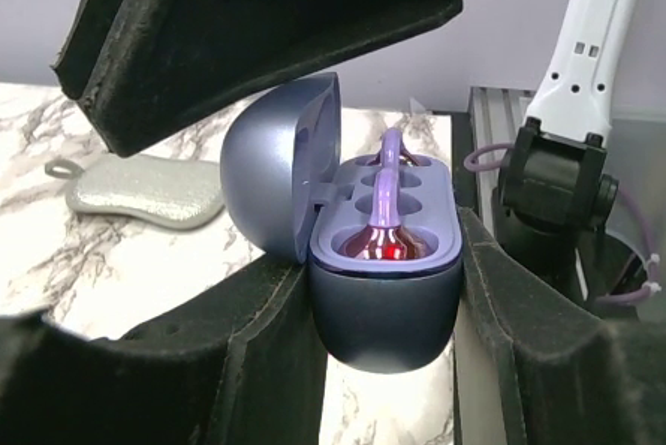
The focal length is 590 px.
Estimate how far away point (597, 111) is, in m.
0.432
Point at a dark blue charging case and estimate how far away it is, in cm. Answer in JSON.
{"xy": [297, 201], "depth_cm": 9.4}
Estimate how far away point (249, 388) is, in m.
0.069
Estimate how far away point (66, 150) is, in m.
0.630
